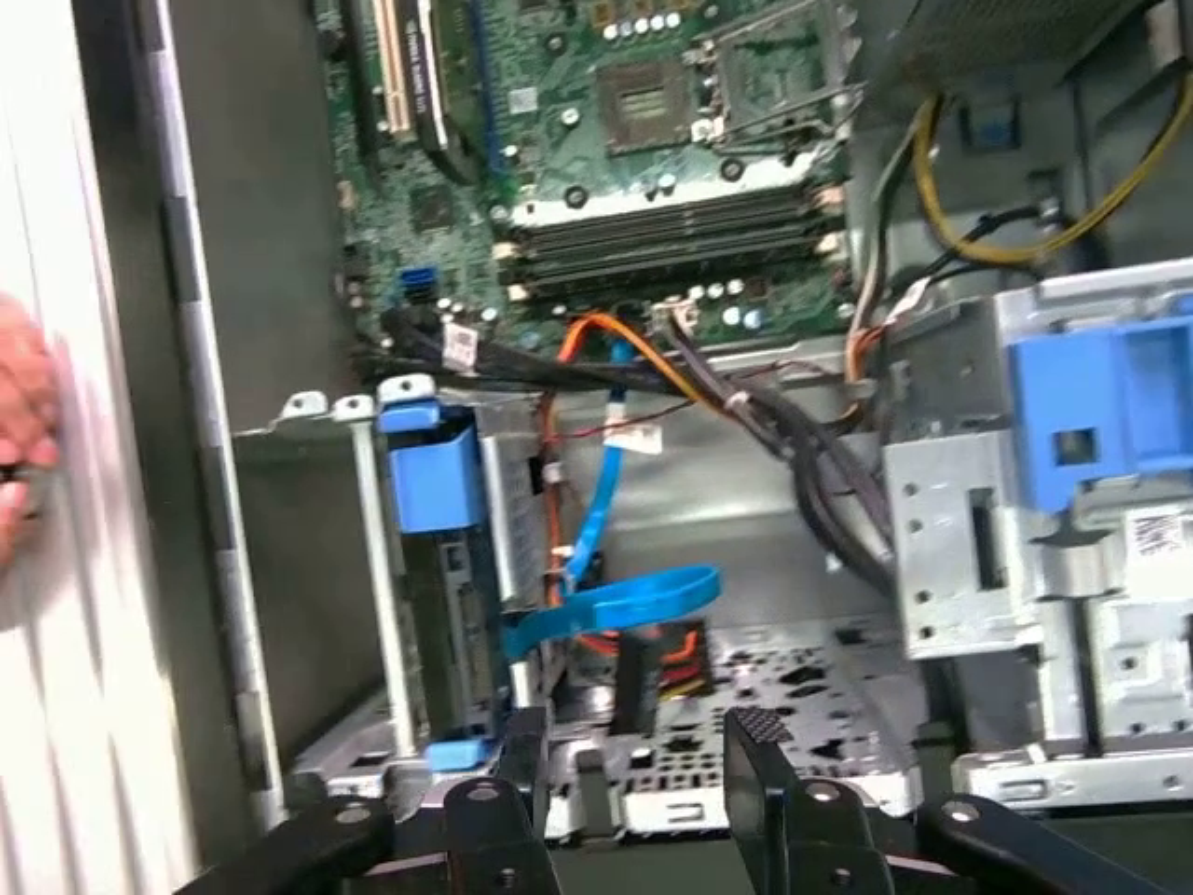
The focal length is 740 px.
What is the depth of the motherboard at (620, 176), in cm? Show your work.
Actual size ≈ 25.0 cm
Endpoints: (338, 176), (845, 176)
Apparent size = 845 − 338 = 507 px
Depth = focal length × actual size ÷ apparent size = 740 × 25.0 ÷ 507 = 36.5 cm
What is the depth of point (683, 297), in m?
0.35
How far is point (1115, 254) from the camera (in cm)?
31.4
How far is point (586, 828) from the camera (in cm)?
21.4
